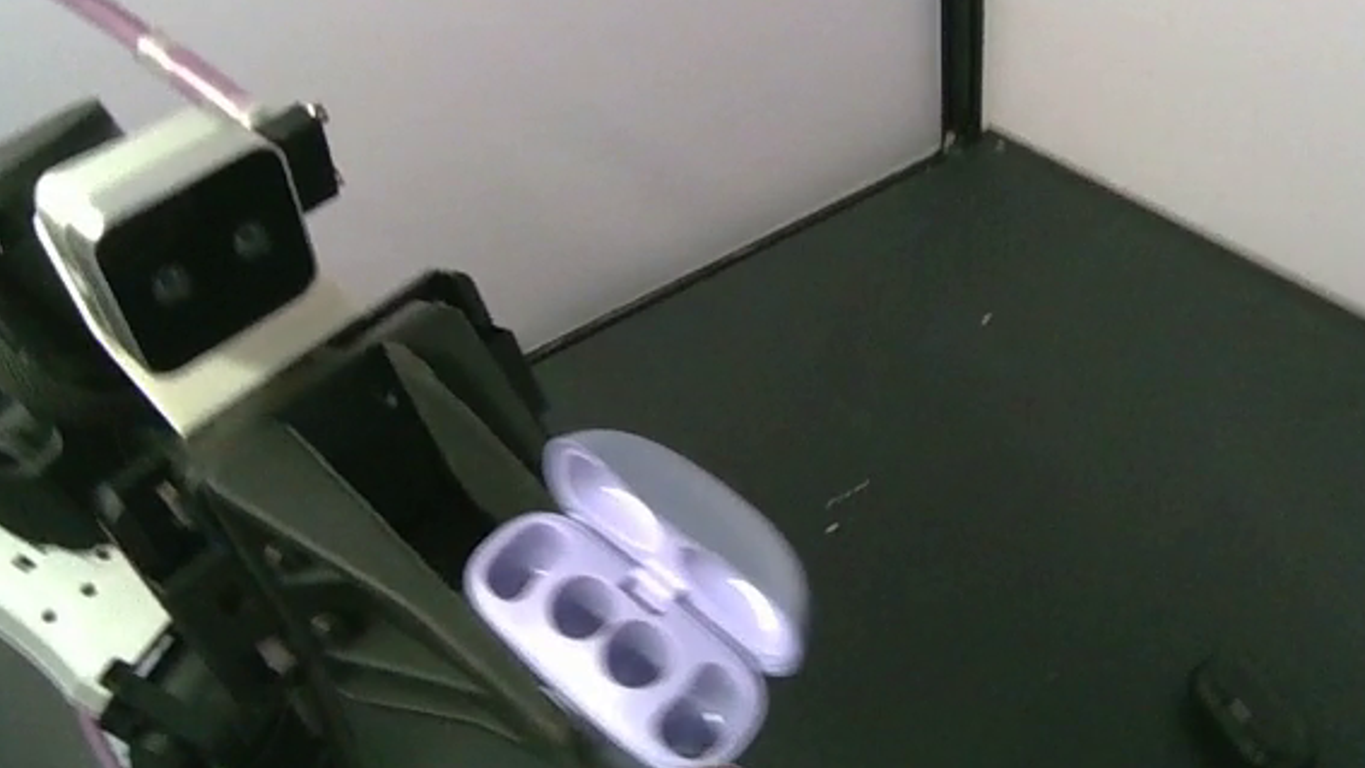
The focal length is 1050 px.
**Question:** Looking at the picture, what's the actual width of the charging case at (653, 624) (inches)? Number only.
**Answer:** 2.2

